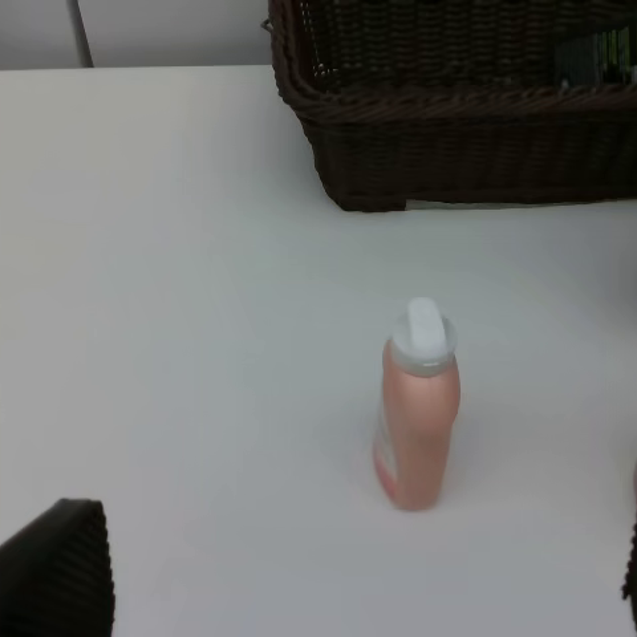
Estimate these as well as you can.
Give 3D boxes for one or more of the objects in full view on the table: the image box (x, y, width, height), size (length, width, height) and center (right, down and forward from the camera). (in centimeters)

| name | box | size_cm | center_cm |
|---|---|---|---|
| pink bottle | [374, 299, 86, 212] | [4.4, 3.0, 11.2] | [4.4, 4.7, 36.9] |

